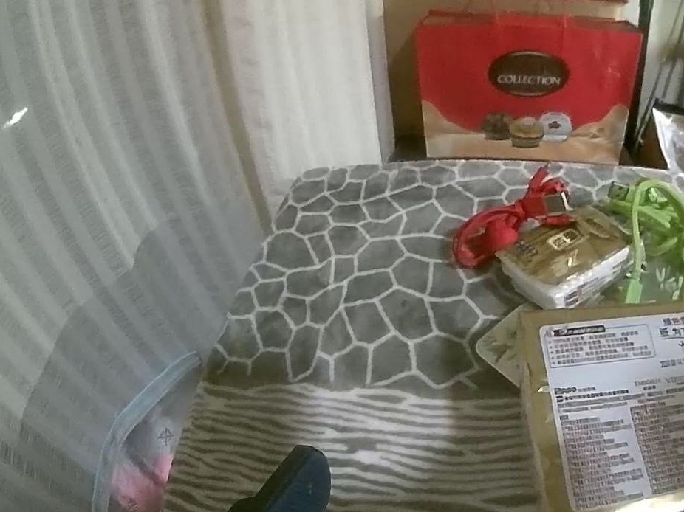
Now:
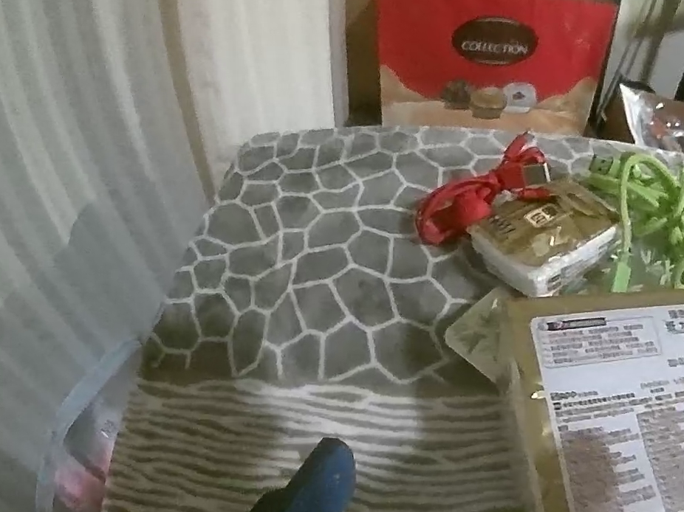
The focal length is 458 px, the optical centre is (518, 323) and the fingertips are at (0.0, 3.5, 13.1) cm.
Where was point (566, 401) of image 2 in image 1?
[567, 394]
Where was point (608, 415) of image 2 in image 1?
[603, 407]
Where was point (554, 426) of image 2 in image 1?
[556, 415]
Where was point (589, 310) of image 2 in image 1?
[591, 319]
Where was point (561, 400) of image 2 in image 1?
[562, 394]
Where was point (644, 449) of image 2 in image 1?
[635, 437]
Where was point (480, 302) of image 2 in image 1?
[507, 318]
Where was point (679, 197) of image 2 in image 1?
out of view
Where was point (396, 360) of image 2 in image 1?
[434, 368]
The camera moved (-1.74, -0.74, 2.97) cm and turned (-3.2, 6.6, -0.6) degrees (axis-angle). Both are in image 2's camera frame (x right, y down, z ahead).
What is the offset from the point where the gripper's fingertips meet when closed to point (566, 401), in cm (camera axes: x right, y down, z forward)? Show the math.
In image 1: (567, 394)
Lens distortion: small
Corrected for the turn = (567, 394) rotated by (3.2, -6.6, 0.6) degrees = (513, 368)
Parallax in x = 513 - 566 = -53 px
Pixels from centre = 513 - 518 = -5 px
Depth = (focal length * move right - pixels from centre * move ahead) / parallax = (458 * (-1.74) - (-5) * 2.97) / (-53) = (-796.92 - (-14.85)) / (-53) = -782.07 / (-53) = 14.8 cm
Right of the camera = (x - centre x) * depth / focal length = (566 - 518) * 14.8 / 458 = 1.6 cm
Down from the camera = (y - centre y) * depth / focal length = (401 - 323) * 14.8 / 458 = 2.5 cm
Offset = (right, down, depth) - fingertips = (1.6, 2.5, 14.8) - (0.0, 3.5, 13.1) = (1.6, -1.0, 1.7) cm
Between the fingers? no
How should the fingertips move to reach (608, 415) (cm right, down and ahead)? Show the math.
In image 1: (603, 407)
Lens distortion: small
Corrected for the turn = (603, 407) rotated by (3.2, -6.6, 0.6) degrees = (548, 380)
Parallax in x = 548 - 608 = -60 px
Pixels from centre = 548 - 518 = 30 px
Depth = (focal length * move right - pixels from centre * move ahead) / parallax = (458 * (-1.74) - 30 * 2.97) / (-60) = (-796.92 - 89.1) / (-60) = -886.02 / (-60) = 14.8 cm
Right of the camera ≈ 3.0 cm
Down from the camera ≈ 3.1 cm
Offset = (right, down, depth) - fingertips = (3.0, 3.1, 14.8) - (0.0, 3.5, 13.1) = (3.0, -0.4, 1.7) cm
Between the fingers? no
